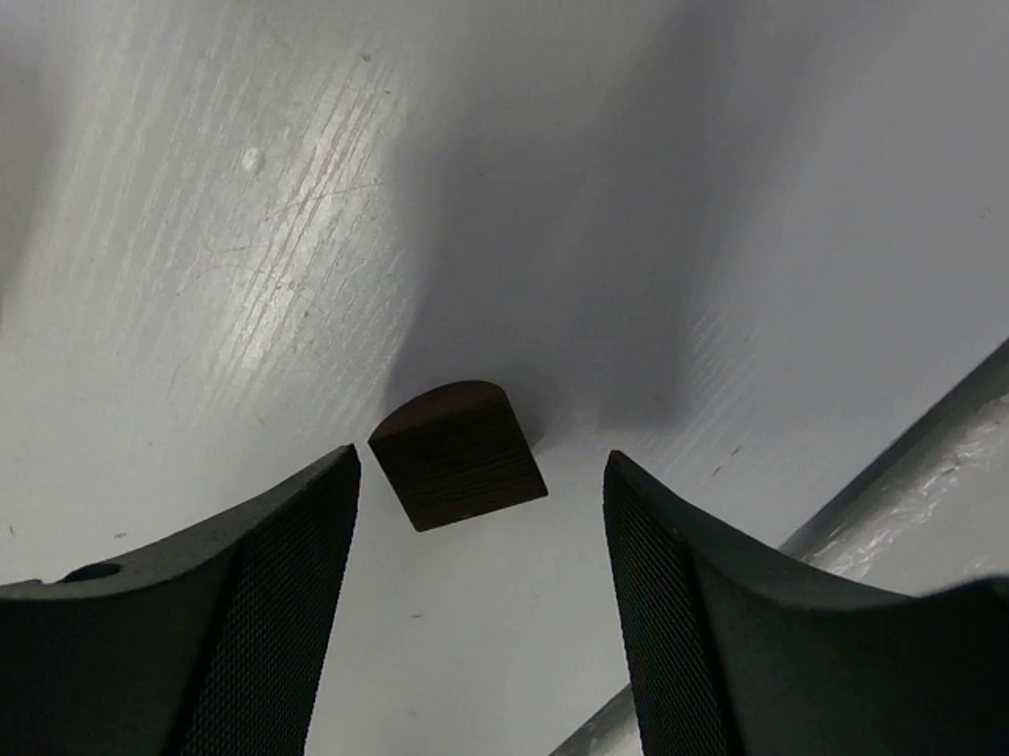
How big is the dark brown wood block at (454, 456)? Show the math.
Actual span ≈ 3.2 cm
Edge pixels: (427, 394), (479, 514)
Span in pixels = √((479 - 427)² + (514 - 394)²) = 131 px
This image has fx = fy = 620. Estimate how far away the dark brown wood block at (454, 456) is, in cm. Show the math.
Depth = focal length × actual span / span in pixels = 620 × 3.2 / 131 = 15.1 cm
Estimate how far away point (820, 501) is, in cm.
16.9
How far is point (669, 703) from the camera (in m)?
0.09
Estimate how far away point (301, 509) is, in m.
0.11
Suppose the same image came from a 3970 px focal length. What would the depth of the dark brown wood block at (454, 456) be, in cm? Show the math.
Depth = focal length × actual span / span in pixels = 3970 × 3.2 / 131 = 97.0 cm
